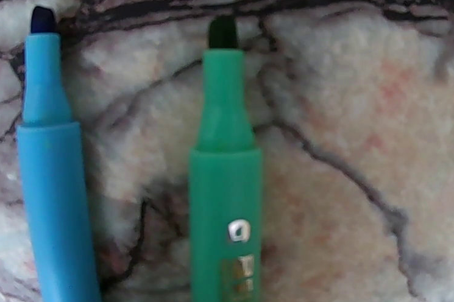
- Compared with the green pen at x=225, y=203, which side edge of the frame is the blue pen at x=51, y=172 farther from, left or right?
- Right
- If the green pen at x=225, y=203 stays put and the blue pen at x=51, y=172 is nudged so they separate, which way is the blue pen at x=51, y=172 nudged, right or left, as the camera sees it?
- Left
